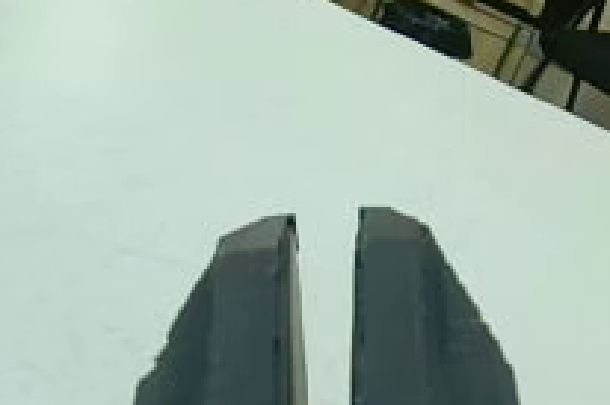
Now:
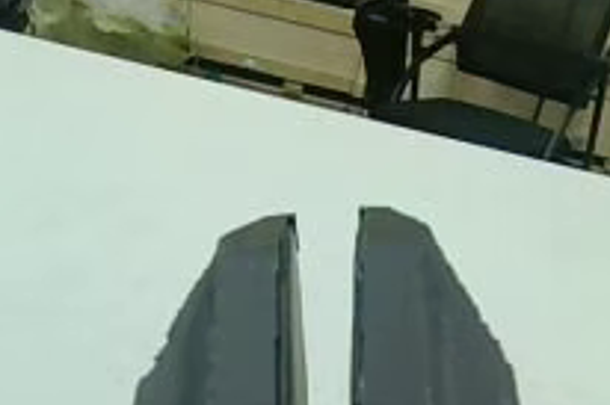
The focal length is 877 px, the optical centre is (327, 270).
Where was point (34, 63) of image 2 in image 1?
out of view
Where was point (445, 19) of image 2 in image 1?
out of view
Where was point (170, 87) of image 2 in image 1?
out of view
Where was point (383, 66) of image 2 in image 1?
out of view
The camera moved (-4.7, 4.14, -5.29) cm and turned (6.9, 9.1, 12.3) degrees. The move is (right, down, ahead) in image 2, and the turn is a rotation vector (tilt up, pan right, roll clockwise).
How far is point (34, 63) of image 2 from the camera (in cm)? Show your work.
In image 1: out of view, so can't triangulate
Depth ≈ 62.7 cm
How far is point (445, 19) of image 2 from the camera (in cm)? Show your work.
In image 1: out of view, so can't triangulate
Depth ≈ 263.0 cm
